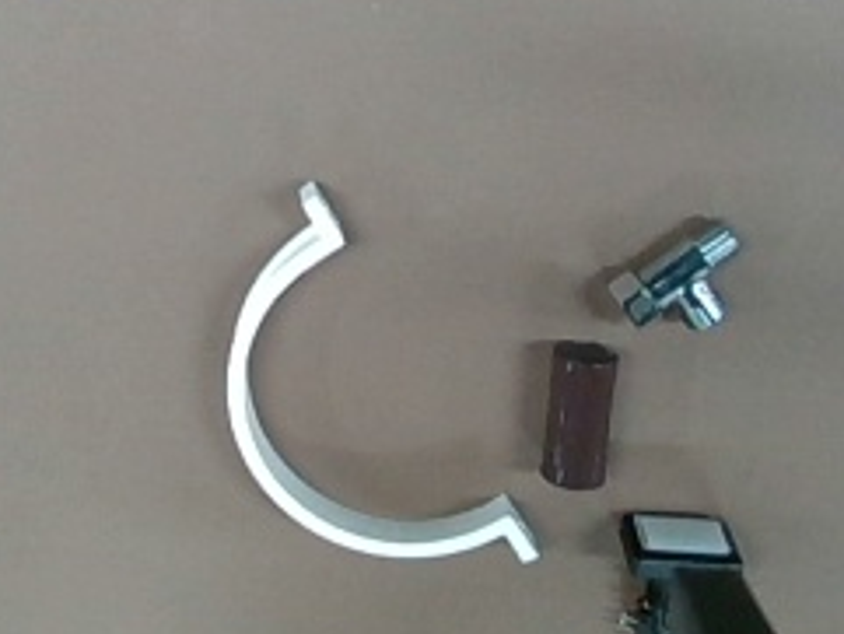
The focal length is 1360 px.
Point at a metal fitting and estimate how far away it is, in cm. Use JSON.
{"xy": [677, 278], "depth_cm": 59.9}
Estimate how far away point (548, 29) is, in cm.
59.6
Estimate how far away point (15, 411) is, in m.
0.626
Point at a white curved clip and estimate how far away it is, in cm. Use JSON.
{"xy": [306, 499], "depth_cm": 62.5}
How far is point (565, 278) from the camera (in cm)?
61.8
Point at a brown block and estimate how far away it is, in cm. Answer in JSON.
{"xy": [576, 411], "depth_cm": 60.6}
